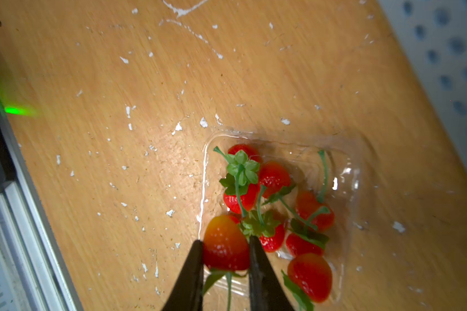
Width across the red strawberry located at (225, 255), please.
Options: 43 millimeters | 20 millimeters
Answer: 20 millimeters
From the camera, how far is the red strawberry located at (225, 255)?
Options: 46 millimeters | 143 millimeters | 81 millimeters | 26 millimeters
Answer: 81 millimeters
